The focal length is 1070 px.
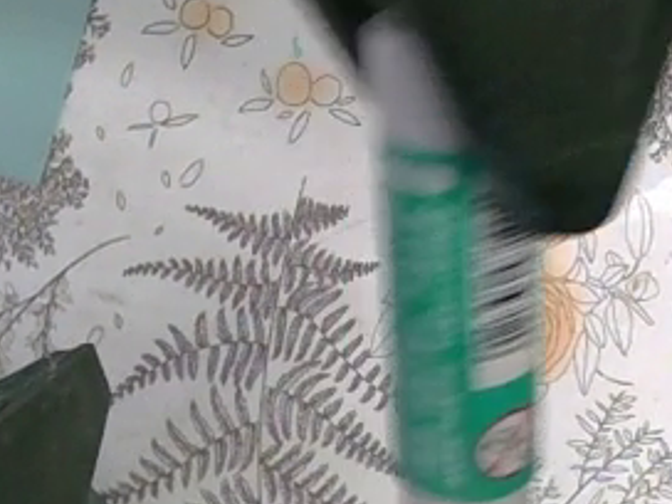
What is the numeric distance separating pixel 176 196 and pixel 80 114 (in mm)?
38

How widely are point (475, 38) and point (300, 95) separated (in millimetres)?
230

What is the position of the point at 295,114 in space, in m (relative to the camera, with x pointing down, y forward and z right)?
(-0.042, 0.325, -0.012)

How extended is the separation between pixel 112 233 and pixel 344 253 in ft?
0.23

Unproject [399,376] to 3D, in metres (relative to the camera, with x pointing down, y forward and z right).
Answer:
(0.015, 0.128, 0.008)

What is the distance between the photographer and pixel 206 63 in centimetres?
32.5

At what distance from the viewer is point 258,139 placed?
12.84 inches

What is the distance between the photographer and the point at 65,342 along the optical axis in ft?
1.10

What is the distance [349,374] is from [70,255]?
0.306ft

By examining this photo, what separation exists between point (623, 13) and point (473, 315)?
0.04m

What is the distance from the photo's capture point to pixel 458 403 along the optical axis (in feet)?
0.41

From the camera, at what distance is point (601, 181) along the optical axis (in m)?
0.11

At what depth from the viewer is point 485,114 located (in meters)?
0.10

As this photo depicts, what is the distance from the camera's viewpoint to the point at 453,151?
0.11m

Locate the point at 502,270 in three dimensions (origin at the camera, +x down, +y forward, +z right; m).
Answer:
(0.002, 0.116, 0.019)

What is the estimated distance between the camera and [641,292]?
12.64 inches

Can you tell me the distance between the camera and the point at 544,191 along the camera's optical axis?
109mm
